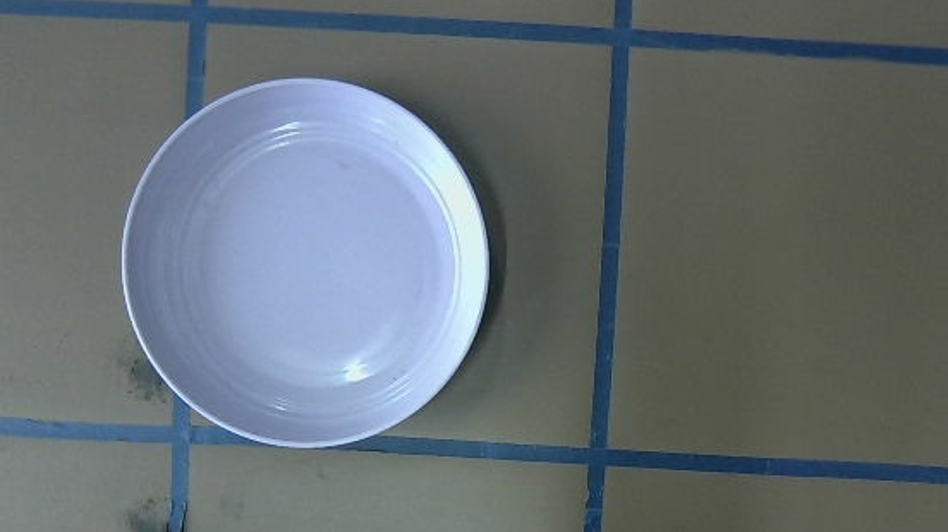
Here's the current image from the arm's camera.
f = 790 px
Along the viewing direction, how far away is the plate?
Roughly 44.8 centimetres.
Give your best guess for how wide the plate is.
Roughly 19.7 centimetres.
